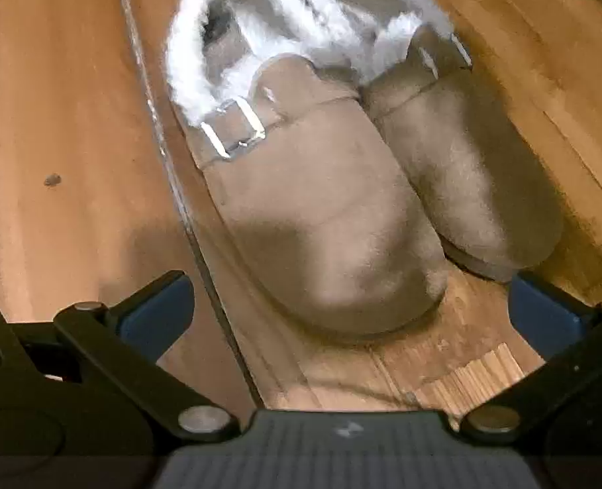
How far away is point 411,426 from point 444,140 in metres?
0.219

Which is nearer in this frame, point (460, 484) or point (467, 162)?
point (460, 484)

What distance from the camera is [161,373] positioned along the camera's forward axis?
3.16 inches

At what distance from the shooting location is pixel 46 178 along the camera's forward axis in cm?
28.9

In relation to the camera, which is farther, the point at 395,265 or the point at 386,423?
the point at 395,265

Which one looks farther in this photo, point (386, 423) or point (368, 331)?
point (368, 331)

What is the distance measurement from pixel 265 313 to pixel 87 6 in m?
0.304

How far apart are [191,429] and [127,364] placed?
2.1cm

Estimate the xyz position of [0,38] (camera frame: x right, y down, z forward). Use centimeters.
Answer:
(-26.5, -16.3, 34.5)

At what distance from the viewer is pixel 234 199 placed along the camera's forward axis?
9.87 inches

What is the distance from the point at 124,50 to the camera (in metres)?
0.339

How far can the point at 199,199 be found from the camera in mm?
289

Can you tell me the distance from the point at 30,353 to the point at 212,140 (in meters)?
0.176

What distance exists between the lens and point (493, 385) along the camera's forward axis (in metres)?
0.247

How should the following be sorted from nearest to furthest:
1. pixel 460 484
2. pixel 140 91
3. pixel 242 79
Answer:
pixel 460 484, pixel 242 79, pixel 140 91

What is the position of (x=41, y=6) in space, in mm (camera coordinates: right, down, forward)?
(-239, -199, 362)

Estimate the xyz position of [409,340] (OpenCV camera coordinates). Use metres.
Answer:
(0.057, 0.052, 0.258)

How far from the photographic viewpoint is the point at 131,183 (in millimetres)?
291

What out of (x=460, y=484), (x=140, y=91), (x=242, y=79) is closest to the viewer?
(x=460, y=484)

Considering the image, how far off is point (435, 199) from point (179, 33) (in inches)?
6.70

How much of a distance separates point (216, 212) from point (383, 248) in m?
0.100

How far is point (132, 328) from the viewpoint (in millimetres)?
110

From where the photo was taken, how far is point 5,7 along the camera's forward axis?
0.363 metres
